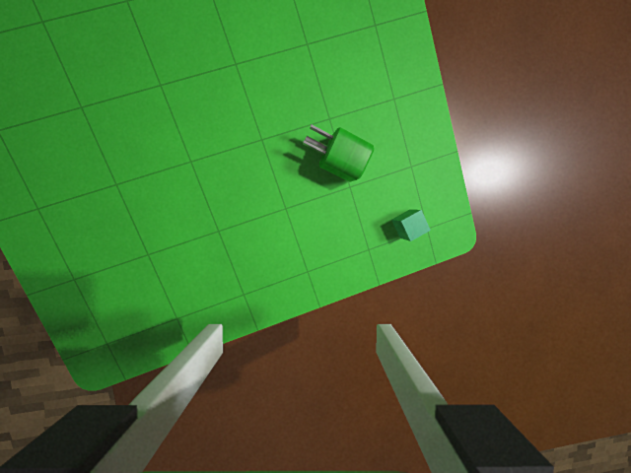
What's the planar correction from the current tool axis to the plug at column 342, row 153?
1: 30 mm to the left, 121 mm up
2: 30 mm to the left, 121 mm down
3: 30 mm to the right, 121 mm up
4: 30 mm to the right, 121 mm down
-> 3
In this wrist-cam shot, is the block at column 411, row 225 on the left or the right side of the fingers?
1: right
2: left
-> 1
Relative to the hand, does the spot at column 606, row 410 fall on the left or right?
1: left
2: right
-> 2
Is the spot at column 338, row 326 on the gripper's right or left side?
1: left
2: right
-> 2
Teleop check — nudging the hand 34 mm forward, would it still be short of the block at column 411, row 225?
1: Yes
2: No
-> 1
How far is the plug at column 342, row 153 from where the picture was taken?
1: 351 mm
2: 188 mm
-> 2
The spot at column 310, row 430, left or right of the fingertips, and how much?
-> 5 mm to the right
How much up or down, in end-effector terms, separates the jaws' aim from the block at column 411, row 225?
1: 68 mm up
2: 68 mm down
-> 1
